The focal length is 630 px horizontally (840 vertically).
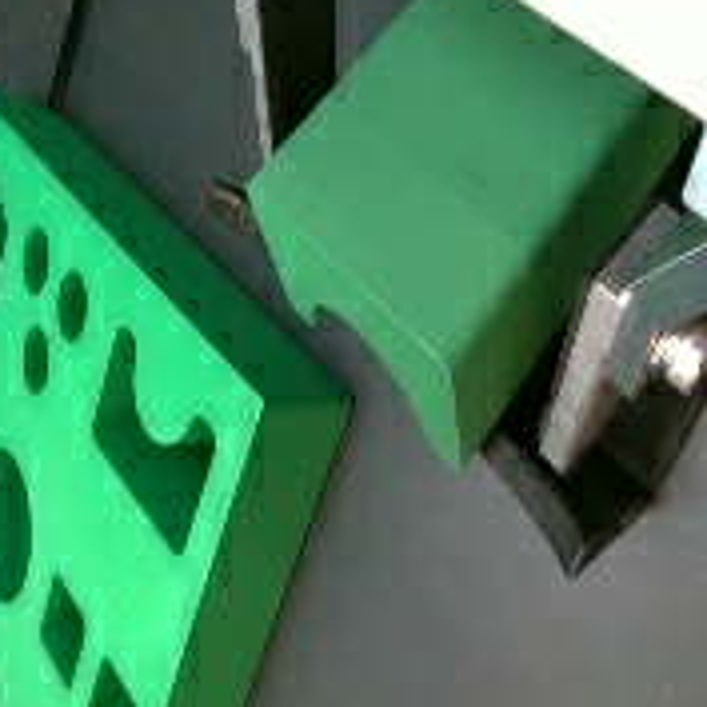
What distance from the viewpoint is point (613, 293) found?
105mm

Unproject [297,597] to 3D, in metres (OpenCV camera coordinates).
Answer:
(-0.022, 0.074, 0.249)

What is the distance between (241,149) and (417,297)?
17.8cm

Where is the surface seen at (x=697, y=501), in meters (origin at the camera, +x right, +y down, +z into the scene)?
(0.095, 0.031, 0.167)

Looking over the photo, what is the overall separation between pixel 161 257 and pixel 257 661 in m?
0.129

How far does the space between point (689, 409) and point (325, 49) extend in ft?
0.391

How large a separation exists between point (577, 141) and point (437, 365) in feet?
0.151

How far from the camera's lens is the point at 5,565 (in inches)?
11.99

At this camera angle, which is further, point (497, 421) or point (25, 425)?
point (25, 425)

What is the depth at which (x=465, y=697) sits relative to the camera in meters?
0.206

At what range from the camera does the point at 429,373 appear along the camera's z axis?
0.117 metres

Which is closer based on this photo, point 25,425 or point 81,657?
point 81,657

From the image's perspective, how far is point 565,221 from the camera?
120mm

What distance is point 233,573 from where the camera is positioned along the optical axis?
21.8cm

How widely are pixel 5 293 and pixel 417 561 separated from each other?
0.673 ft

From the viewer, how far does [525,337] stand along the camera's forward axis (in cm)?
12.7

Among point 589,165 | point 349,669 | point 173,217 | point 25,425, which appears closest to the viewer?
point 589,165

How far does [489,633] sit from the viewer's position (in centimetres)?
20.2

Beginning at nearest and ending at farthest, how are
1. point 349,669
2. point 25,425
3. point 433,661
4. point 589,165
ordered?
point 589,165 < point 433,661 < point 349,669 < point 25,425

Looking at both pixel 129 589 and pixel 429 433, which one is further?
pixel 129 589

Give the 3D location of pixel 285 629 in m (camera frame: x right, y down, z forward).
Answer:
(-0.028, 0.085, 0.253)

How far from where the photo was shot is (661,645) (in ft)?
0.562

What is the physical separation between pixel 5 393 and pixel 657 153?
0.892 feet
